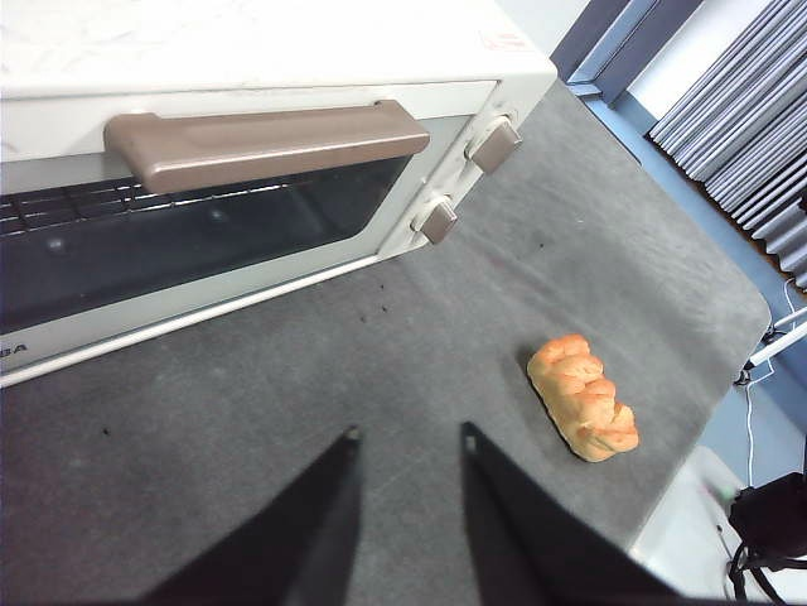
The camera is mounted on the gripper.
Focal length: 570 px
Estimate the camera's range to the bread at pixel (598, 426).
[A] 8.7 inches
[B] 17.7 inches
[B] 17.7 inches
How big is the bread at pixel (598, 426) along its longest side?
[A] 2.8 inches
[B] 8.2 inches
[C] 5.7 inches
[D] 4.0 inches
[D] 4.0 inches
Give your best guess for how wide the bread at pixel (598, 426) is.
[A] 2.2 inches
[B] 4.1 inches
[A] 2.2 inches
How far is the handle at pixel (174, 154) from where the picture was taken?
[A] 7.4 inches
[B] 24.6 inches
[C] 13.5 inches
[A] 7.4 inches
